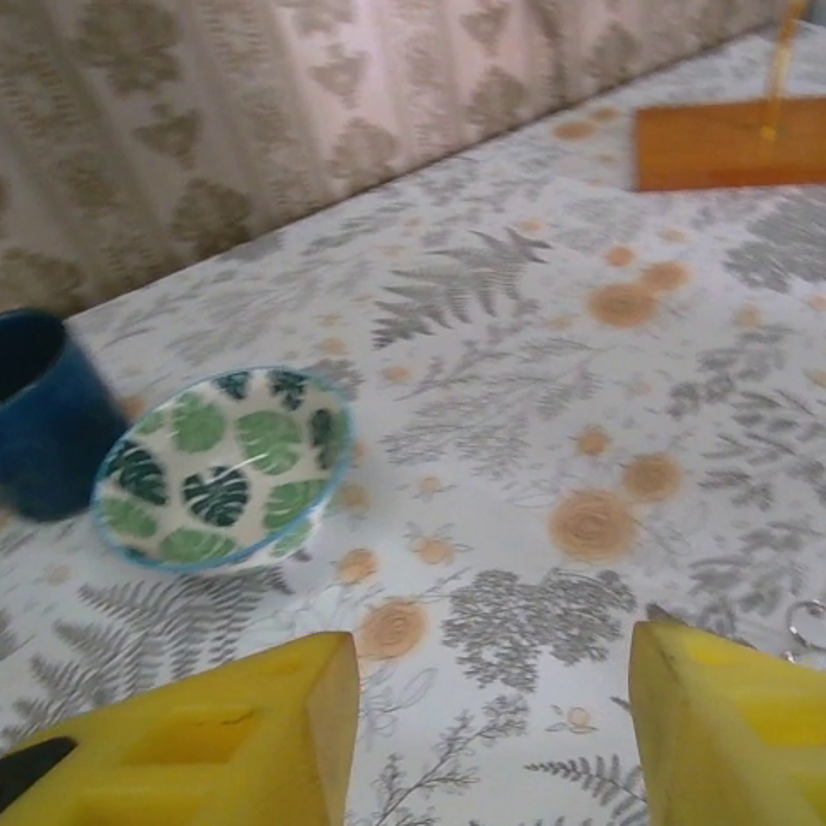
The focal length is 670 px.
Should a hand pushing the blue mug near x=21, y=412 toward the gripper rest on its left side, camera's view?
yes
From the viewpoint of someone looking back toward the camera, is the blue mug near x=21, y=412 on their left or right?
right
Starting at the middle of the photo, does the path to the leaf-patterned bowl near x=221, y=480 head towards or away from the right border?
away from
